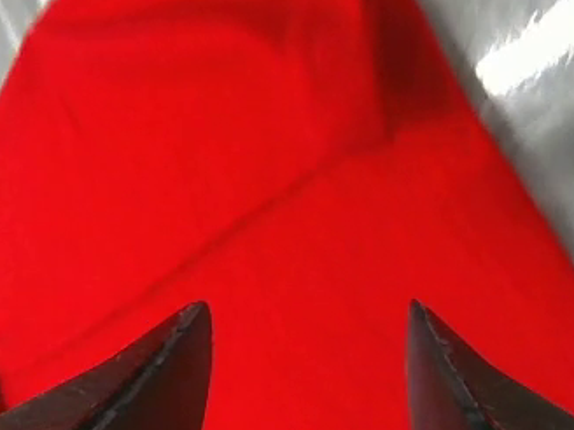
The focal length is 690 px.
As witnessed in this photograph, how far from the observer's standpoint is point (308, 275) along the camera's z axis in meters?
0.221

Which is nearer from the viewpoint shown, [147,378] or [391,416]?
[147,378]

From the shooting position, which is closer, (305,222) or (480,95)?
(480,95)

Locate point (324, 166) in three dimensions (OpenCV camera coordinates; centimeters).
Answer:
(1.1, -1.4, 20.0)

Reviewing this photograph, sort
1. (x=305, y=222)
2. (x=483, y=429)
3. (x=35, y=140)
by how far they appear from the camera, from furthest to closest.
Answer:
(x=35, y=140) > (x=305, y=222) > (x=483, y=429)

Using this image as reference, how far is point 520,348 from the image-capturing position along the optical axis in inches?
6.98

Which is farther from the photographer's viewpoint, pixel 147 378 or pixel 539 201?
pixel 539 201

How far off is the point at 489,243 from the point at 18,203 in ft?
0.794

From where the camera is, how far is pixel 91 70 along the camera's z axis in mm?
256

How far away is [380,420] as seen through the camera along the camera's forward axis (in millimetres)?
222

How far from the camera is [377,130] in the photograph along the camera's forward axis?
0.598ft

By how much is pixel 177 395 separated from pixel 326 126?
9.8 cm

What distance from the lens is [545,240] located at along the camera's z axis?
16.3 cm

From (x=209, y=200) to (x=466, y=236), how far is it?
0.097 meters

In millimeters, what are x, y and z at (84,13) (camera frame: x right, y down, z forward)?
(-70, -71, 248)

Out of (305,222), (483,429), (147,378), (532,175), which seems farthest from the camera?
(305,222)

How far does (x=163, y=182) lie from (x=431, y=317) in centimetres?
14.4

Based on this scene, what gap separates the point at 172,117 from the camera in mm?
237

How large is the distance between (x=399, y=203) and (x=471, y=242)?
0.023 meters

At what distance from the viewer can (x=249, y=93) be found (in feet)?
0.689

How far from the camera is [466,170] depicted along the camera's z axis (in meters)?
0.169

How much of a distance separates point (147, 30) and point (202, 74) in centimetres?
2.7

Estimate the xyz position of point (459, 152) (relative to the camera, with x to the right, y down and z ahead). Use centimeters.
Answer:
(4.3, -1.5, 16.9)
